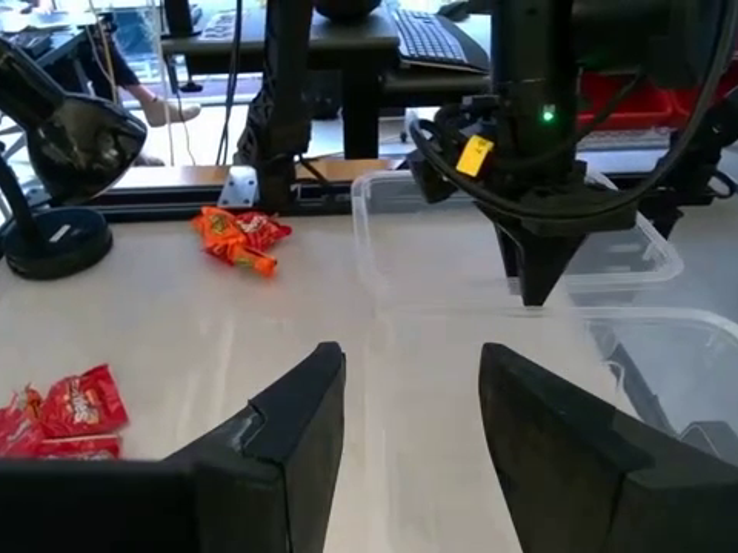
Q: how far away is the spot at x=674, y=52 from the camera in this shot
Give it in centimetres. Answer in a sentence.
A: In camera coordinates, the spot at x=674, y=52 has a depth of 25.4 centimetres.
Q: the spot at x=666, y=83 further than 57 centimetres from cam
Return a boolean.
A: False
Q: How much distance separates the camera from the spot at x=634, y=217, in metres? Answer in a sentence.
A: The spot at x=634, y=217 sits 0.278 metres from the camera.
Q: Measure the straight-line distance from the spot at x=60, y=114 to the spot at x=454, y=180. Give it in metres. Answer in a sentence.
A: Going straight from the spot at x=60, y=114 to the spot at x=454, y=180 covers 0.420 metres.
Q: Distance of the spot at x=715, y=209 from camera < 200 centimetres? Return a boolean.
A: False
